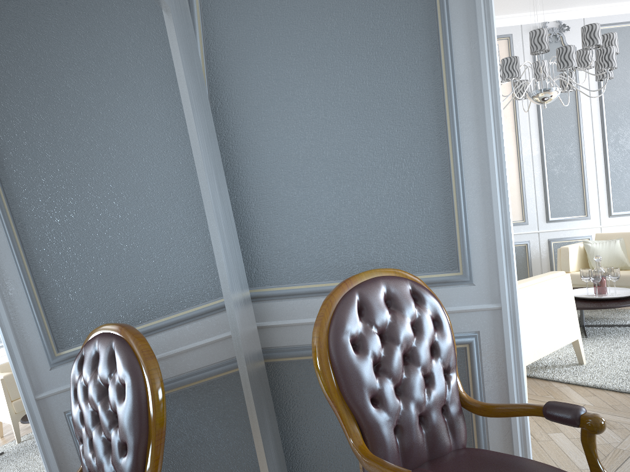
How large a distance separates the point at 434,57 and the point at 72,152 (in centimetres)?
126

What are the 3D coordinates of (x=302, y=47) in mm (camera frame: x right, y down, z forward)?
(-40, -570, 1729)

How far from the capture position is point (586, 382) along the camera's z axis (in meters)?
2.83

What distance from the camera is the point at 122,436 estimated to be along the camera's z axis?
723 millimetres

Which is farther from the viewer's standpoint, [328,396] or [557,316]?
[557,316]

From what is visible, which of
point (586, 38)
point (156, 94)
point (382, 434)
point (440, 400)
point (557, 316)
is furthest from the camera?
point (586, 38)

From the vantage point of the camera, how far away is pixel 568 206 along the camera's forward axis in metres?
5.26

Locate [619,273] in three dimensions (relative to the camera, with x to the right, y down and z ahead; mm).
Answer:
(2161, 332, 3875)

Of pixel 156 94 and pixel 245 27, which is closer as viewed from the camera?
pixel 156 94

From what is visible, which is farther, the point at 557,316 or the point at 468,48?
the point at 557,316

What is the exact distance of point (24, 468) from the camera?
520 millimetres

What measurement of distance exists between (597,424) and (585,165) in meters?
4.51

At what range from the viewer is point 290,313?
175 centimetres

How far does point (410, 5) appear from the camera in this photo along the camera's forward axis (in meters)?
1.71

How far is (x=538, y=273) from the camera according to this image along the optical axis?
17.3 ft

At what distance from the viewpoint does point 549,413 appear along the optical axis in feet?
4.53

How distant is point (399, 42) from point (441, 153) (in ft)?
1.23

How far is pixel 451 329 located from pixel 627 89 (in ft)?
15.4

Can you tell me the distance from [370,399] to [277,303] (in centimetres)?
50

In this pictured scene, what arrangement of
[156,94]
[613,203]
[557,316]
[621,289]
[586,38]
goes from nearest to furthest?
[156,94], [557,316], [586,38], [621,289], [613,203]

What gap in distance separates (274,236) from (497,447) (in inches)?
38.3

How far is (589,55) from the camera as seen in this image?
402cm

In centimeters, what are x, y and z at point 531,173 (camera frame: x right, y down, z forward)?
(209, -51, 527)
